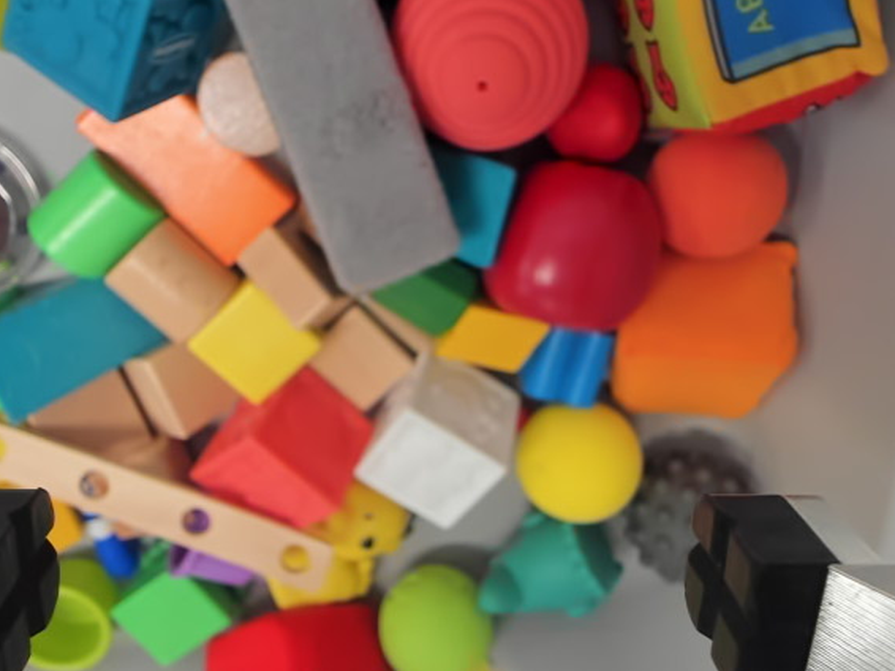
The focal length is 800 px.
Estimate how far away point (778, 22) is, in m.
0.296
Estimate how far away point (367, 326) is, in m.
0.390
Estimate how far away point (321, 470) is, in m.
0.371
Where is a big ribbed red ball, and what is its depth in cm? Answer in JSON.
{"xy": [490, 41], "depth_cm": 29.3}
